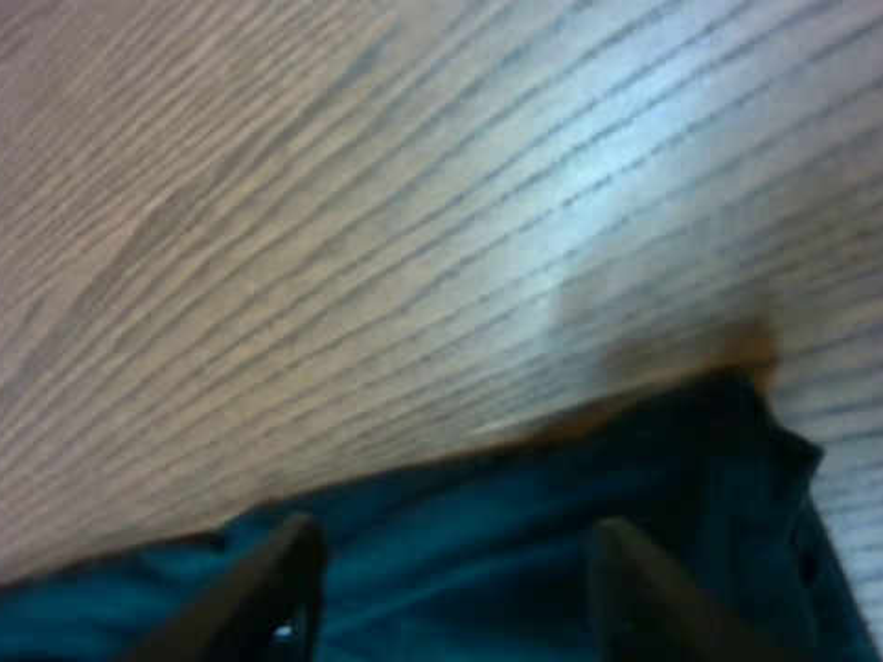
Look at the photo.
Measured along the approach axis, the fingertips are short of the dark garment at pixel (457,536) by 7.3 centimetres.
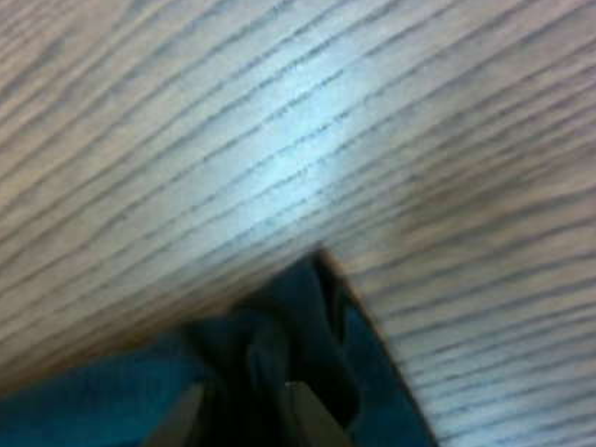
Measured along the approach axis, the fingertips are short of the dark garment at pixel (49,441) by 7.0 centimetres.
